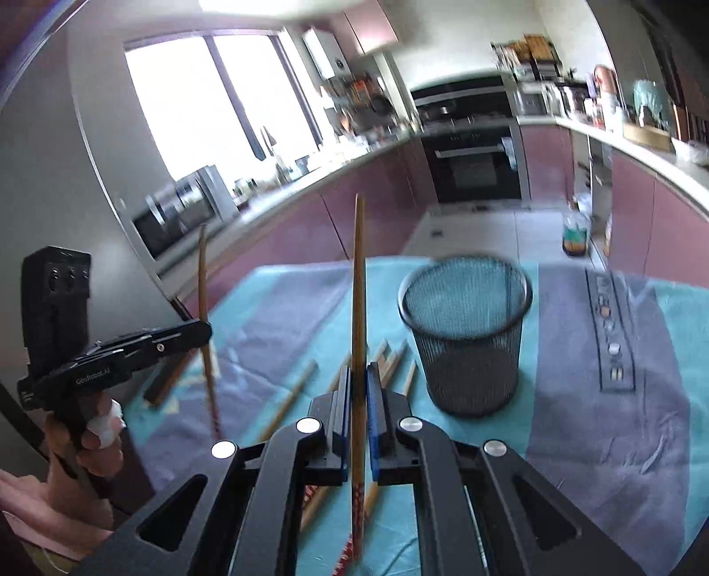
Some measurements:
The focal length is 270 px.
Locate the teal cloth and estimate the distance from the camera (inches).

(576, 399), 6.0 inches

